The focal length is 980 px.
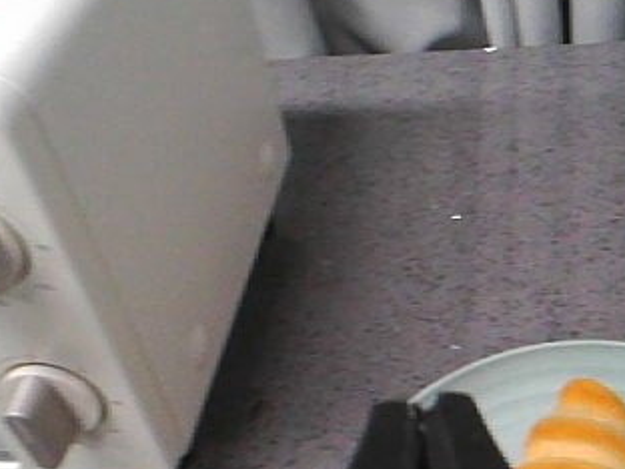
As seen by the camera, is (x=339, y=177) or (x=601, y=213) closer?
(x=601, y=213)

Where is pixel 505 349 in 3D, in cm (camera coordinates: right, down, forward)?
(8.8, 5.3, 44.1)

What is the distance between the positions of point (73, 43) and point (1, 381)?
12.7cm

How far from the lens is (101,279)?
1.077ft

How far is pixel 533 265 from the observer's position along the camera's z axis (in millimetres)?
476

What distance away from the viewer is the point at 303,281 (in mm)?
500

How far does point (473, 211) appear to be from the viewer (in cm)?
51.5

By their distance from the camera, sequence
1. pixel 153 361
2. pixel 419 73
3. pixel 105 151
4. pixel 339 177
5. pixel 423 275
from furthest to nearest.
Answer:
pixel 419 73, pixel 339 177, pixel 423 275, pixel 153 361, pixel 105 151

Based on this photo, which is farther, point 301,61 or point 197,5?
point 301,61

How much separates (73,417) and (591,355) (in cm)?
20.2

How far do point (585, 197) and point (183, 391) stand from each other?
239 millimetres

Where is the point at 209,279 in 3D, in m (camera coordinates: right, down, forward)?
(-0.042, 0.018, 0.414)

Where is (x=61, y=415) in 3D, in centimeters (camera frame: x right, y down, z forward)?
(-8.6, 6.3, 35.8)

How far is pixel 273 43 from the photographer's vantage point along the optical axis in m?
0.674

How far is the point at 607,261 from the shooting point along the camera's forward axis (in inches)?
18.39

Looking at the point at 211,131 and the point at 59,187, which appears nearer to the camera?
the point at 59,187

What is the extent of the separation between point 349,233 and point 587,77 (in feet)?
0.621

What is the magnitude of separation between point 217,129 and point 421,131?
190 millimetres

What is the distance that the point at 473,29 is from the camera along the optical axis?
2.139ft

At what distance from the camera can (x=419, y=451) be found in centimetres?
9.8

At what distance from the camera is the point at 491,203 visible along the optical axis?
518 millimetres

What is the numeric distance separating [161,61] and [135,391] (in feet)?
0.391

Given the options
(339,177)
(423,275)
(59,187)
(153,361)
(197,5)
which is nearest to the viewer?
(59,187)
